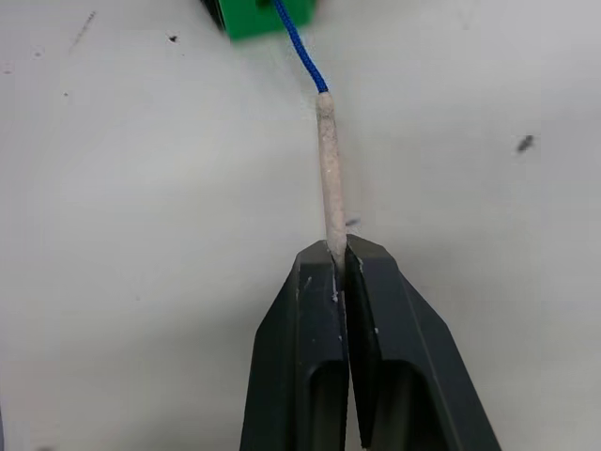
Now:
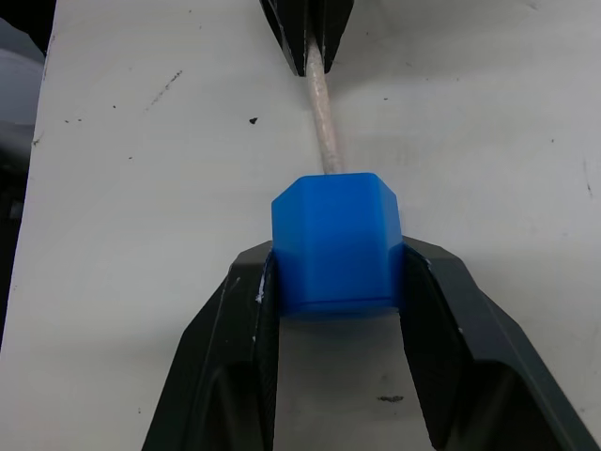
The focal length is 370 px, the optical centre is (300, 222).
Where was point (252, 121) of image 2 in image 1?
[172, 39]
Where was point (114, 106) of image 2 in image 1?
[35, 60]
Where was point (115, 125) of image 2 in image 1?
[41, 75]
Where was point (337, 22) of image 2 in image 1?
out of view
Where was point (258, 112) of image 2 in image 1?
[176, 33]
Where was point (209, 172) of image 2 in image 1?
[144, 93]
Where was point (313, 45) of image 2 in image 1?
out of view
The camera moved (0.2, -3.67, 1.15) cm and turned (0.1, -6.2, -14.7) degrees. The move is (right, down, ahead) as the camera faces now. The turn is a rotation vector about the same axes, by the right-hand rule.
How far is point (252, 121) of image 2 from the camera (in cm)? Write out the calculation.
Same point in image 1: (172, 39)
Lens distortion: small
With the camera's turn undone = (172, 39) rotated by (-0.1, 6.2, 14.7) degrees = (264, 23)
Shift in y = 23 - 121 = -98 px
Pixels from centre = 23 - 222 = -199 px
Depth = (focal length * move down - pixels from centre * move ahead) / shift = (370 * (-3.67) - (-199) * 1.15) / (-98) = (-1357.9 - (-228.85)) / (-98) = -1129.05 / (-98) = 11.5 cm
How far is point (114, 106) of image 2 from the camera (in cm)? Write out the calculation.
Same point in image 1: (35, 60)
Lens distortion: small
With the camera's turn undone = (35, 60) rotated by (-0.1, 6.2, 14.7) degrees = (136, 17)
Shift in y = 17 - 106 = -89 px
Pixels from centre = 17 - 222 = -205 px
Depth = (focal length * move down - pixels from centre * move ahead) / shift = (370 * (-3.67) - (-205) * 1.15) / (-89) = (-1357.9 - (-235.75)) / (-89) = -1122.15 / (-89) = 12.6 cm
